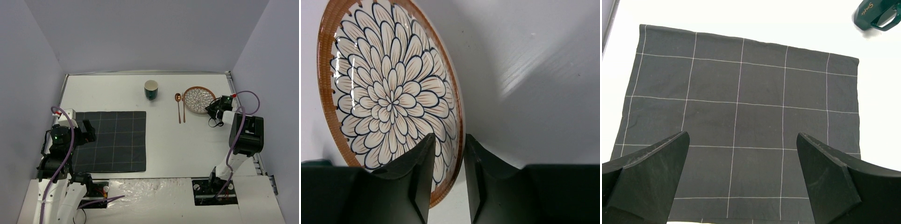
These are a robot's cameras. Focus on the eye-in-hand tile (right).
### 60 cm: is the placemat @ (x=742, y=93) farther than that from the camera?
nope

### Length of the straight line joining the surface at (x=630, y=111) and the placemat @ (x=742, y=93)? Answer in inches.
roughly 8.2 in

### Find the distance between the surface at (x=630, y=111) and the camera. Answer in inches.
roughly 12.9 in

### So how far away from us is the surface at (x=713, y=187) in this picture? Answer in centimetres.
roughly 31.9 cm

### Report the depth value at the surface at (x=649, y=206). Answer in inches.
roughly 3.6 in

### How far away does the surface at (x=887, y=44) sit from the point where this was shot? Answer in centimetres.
roughly 45.2 cm

